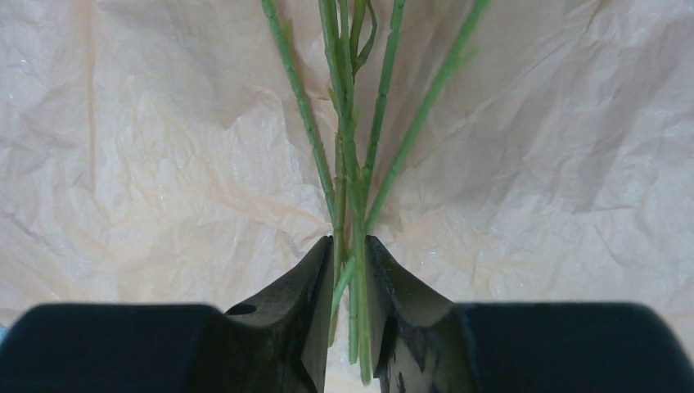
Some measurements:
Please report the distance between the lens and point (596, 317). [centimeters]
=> 3.2 centimeters
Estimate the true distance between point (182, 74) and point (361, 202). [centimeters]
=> 12.7 centimeters
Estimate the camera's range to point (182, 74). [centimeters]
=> 20.3 centimeters
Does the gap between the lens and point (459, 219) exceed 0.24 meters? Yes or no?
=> No
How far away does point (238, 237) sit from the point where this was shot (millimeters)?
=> 227 millimeters
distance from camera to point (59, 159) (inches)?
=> 9.2 inches
